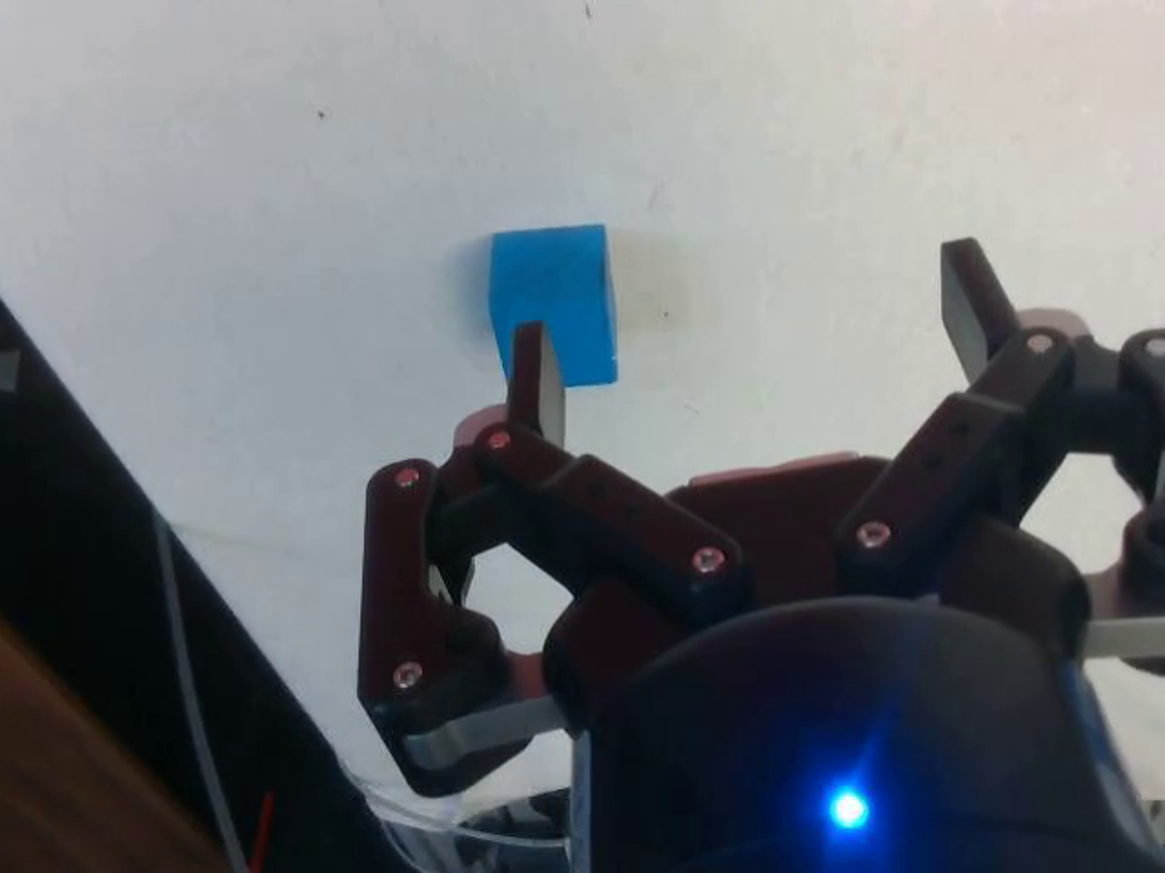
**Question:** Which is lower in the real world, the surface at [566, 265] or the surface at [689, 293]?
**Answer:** surface at [689, 293]

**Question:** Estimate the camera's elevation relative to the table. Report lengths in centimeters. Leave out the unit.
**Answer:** 39.9

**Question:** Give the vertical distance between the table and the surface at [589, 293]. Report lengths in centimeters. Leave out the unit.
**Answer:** 4.5

